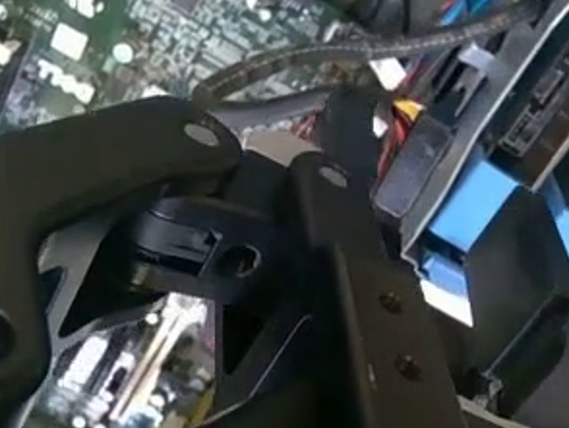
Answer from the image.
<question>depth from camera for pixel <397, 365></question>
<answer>0.083 m</answer>
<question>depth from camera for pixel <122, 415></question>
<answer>0.429 m</answer>
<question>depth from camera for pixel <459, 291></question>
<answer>0.228 m</answer>
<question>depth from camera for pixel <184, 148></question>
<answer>0.105 m</answer>
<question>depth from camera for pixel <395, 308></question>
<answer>0.092 m</answer>
